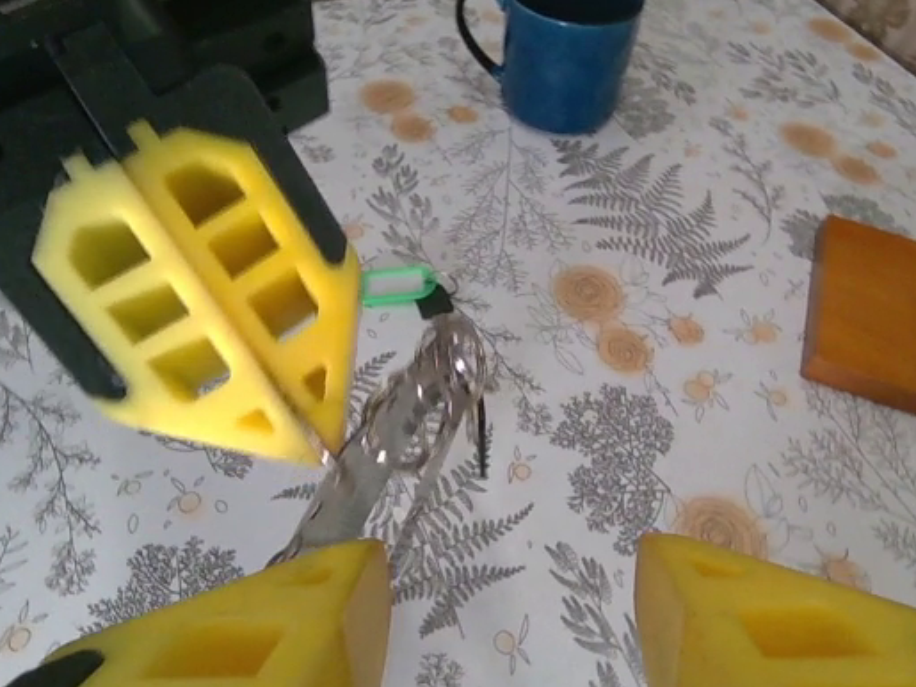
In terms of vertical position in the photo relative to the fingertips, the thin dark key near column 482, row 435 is further up.
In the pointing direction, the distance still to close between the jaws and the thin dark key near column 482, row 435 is 7.9 in.
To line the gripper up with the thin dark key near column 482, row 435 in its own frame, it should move 0.4 in left and 4.8 in down.
